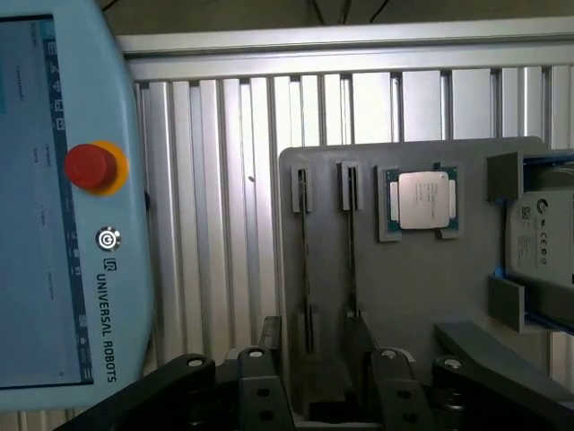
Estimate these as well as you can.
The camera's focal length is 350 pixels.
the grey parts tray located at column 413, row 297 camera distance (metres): 0.279
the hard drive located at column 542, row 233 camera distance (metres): 0.231
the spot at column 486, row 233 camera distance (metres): 0.276
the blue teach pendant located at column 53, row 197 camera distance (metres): 0.249
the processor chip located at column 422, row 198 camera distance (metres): 0.262
